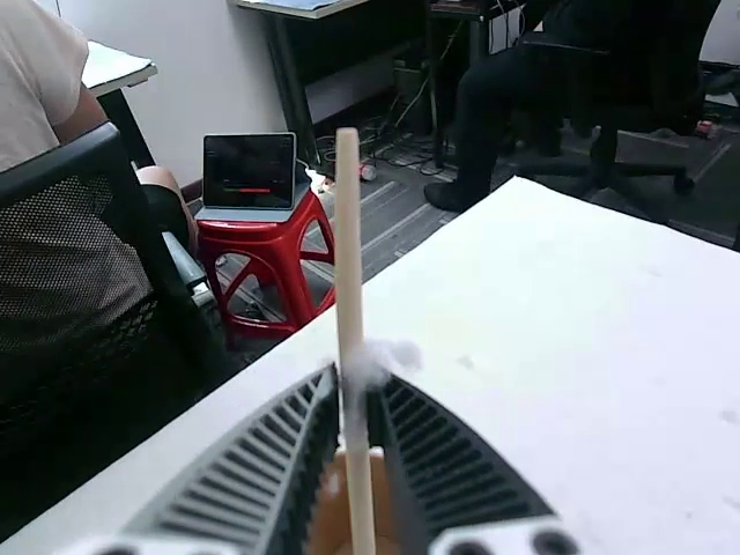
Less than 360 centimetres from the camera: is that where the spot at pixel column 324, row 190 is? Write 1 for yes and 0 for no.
1
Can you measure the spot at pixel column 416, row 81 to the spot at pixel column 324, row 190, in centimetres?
approx 71.4 centimetres
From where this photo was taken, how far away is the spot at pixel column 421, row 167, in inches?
It's about 82.6 inches away.
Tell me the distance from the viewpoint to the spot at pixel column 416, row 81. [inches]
Maybe 89.5 inches.
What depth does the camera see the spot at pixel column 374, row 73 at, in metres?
The camera is 2.352 metres from the spot at pixel column 374, row 73.
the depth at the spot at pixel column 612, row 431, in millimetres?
It's 413 millimetres away.
